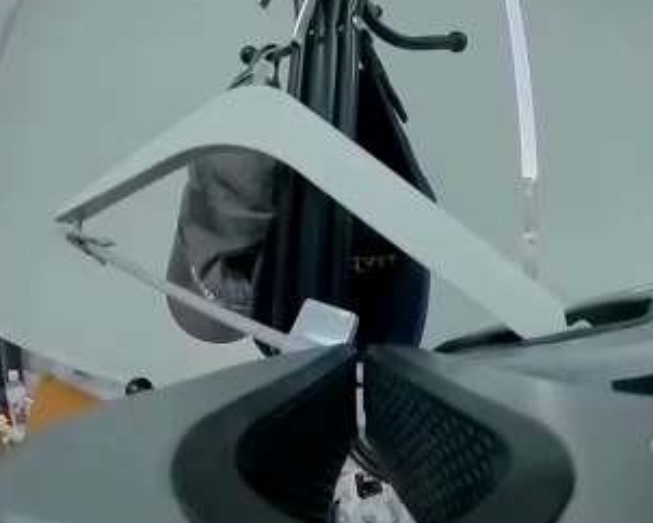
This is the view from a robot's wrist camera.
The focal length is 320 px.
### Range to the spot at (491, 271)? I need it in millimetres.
I'd estimate 116mm.

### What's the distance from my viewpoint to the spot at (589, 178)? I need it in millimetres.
624mm.

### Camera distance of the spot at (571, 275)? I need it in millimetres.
Its depth is about 650mm.

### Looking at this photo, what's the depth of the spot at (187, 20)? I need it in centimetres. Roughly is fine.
Roughly 70cm.

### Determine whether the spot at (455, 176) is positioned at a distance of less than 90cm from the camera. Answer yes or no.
yes

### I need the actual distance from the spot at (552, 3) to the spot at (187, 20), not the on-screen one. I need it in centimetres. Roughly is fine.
I'd say 102cm.

